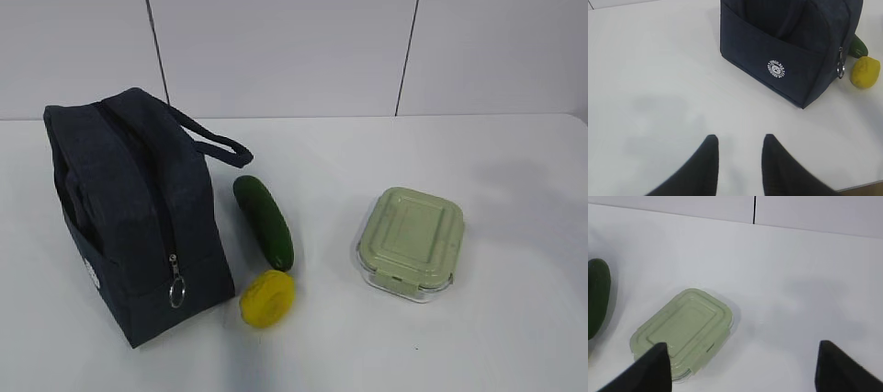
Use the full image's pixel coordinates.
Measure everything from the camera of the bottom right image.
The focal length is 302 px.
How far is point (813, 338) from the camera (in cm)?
49.3
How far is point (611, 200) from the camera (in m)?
0.700
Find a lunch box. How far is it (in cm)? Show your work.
Pixel: (683, 330)
Opposite edges: (661, 309), (707, 362)
Span in pixels = √((707 − 661)² + (362 − 309)²) = 70 px
True span ≈ 10.7 cm
Distance = focal length × true span ÷ span in pixels = 302 × 10.7 ÷ 70 = 46.2 cm
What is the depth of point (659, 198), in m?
0.671
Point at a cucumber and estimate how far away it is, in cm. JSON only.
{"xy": [593, 298], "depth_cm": 49.3}
